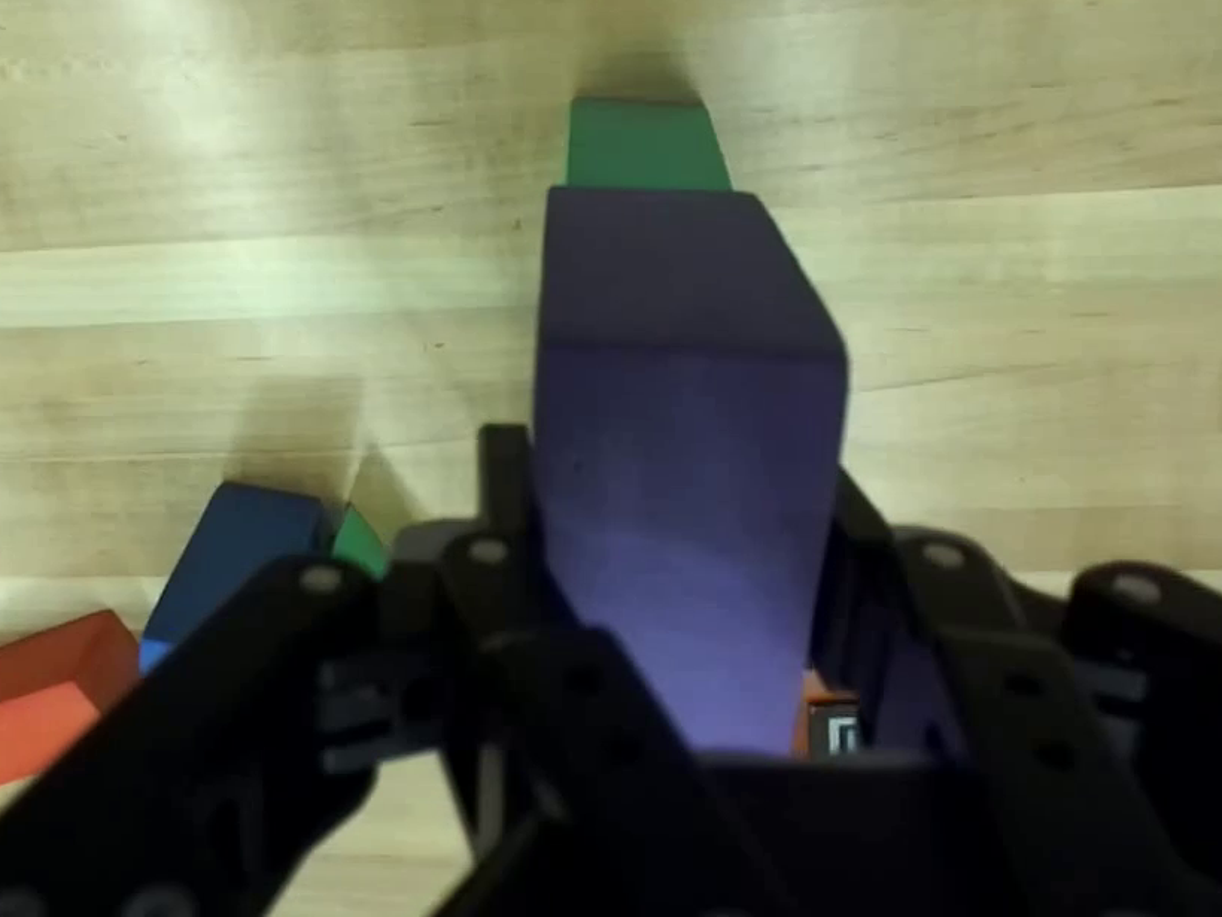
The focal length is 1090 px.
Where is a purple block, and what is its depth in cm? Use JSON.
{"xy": [689, 367], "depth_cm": 13.1}
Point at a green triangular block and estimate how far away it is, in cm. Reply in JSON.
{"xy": [643, 146], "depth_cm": 26.1}
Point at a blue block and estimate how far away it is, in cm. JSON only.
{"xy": [258, 524], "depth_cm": 35.8}
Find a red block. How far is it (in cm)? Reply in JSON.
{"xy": [33, 691], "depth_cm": 38.7}
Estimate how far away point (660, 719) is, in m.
0.090
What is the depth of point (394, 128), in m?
0.305
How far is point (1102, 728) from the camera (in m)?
0.090
